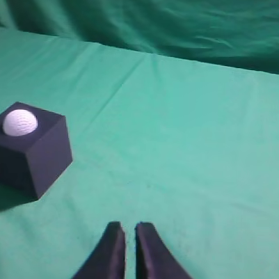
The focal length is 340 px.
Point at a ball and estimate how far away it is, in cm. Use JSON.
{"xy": [19, 122], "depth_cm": 41.7}
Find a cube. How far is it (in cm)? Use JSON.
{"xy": [25, 151], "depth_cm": 39.4}
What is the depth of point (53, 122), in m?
0.436
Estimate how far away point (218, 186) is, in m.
0.458
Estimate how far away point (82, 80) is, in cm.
67.8
